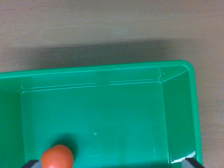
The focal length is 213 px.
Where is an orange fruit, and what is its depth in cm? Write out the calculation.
Location: (58, 158)
Edges: (41, 156), (73, 156)
Apparent span = 73 - 41 = 32 px
Real span ~ 6.8 cm
Depth = focal length * real span / apparent span = 213 * 6.8 / 32 = 45.3 cm
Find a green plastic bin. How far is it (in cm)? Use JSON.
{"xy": [105, 68], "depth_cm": 39.6}
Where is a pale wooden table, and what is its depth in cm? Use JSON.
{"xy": [105, 24], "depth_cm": 53.6}
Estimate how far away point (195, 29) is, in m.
0.54
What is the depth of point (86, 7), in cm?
53.7
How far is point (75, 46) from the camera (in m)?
0.53
